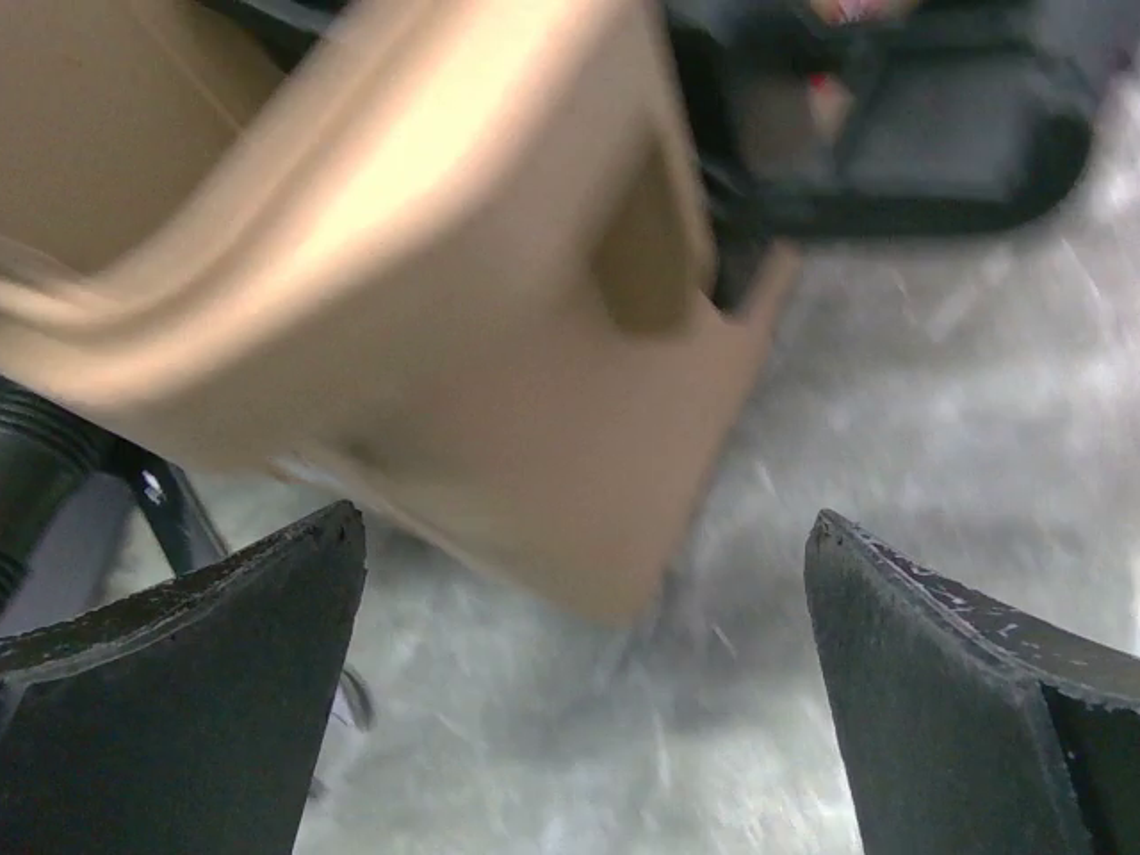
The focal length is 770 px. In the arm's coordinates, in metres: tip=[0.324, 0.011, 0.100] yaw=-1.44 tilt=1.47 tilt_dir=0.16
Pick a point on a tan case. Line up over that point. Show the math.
Tan case: pixel (453, 321)
Where the gripper would land: (584, 522)
Offset right in the image ≈ 0.009 m, after correcting for the viewing angle (in raw pixels, the point is left of the landing spot)
Offset up in the image ≈ -0.012 m, after correcting for the viewing angle (in raw pixels, the point is above the landing spot)
Image right, in the arm's axes = (cos(yaw), sin(yaw)) = (cos(-1.44), sin(-1.44)) = (0.130, -0.991)
Image up, in the arm's axes = (-sin(yaw), cos(yaw)) = (0.991, 0.130)
Move = offset right · image right + offset up · image up = 0.009 · (0.130, -0.991) + (-0.012) · (0.991, 0.130) = (-0.011, -0.010) m
New position = tip + move = (0.324, 0.011) + (-0.011, -0.010) = (0.313, 0.001) m
Distance to move = √((-0.011)² + (-0.010)²) = 0.015 m
Lined up before the move (within 0.02 m)? 0.015 < 0.02, so yes
